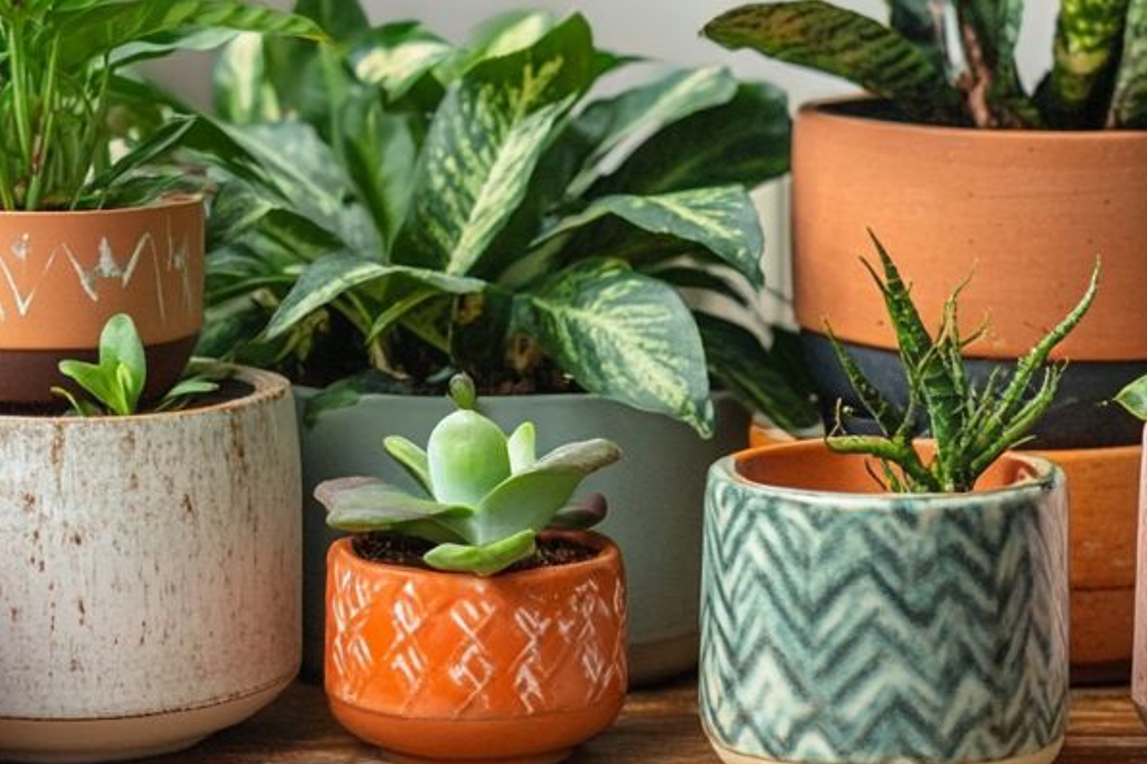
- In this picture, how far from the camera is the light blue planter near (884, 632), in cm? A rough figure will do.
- 121 centimeters
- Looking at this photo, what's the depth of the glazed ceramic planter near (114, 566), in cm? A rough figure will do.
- 127 centimeters
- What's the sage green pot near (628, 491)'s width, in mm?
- 147 millimeters
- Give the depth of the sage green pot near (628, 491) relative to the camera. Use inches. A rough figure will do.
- 54 inches
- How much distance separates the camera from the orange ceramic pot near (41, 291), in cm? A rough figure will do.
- 128 centimeters
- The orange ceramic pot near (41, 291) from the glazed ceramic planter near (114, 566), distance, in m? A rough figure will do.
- 0.10 meters
